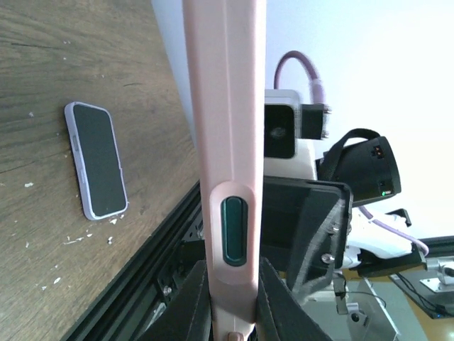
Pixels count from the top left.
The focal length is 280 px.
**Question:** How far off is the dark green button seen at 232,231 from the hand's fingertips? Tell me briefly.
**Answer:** Right now, the dark green button seen at 232,231 is 3.8 cm from the gripper tips.

